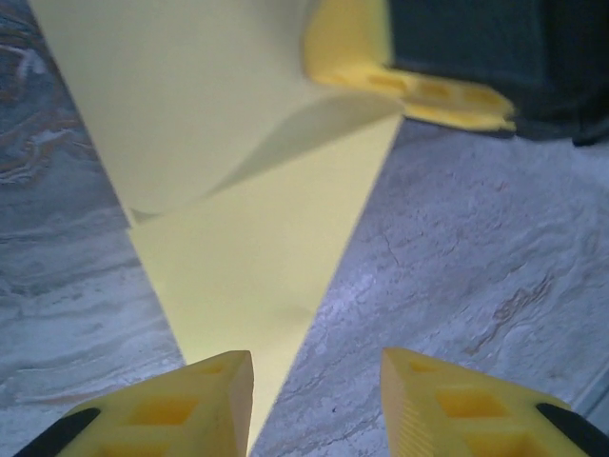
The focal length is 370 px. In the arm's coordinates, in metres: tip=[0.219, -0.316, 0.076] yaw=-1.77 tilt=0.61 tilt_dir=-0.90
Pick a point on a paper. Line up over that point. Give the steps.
Paper: at (242, 166)
Going straight down, the gripper lands at: (254, 320)
Gap right in the image: about -0.006 m
Gap up in the image: about 0.059 m
Image right, in the arm's axes = (cos(yaw), sin(yaw)) = (cos(-1.77), sin(-1.77)) = (-0.198, -0.980)
Image up, in the arm's axes = (-sin(yaw), cos(yaw)) = (0.980, -0.198)
Move = gap right * image right + gap up * image up = -0.006 * (-0.198, -0.980) + 0.059 * (0.980, -0.198) = (0.059, -0.006) m
New position = tip + move = (0.219, -0.316) + (0.059, -0.006) = (0.278, -0.322) m
Length of the move = sqrt(0.059^2 + (-0.006)^2) = 0.059 m
Lined up before moving (within 0.02 m)? 0.059 >= 0.02, so no
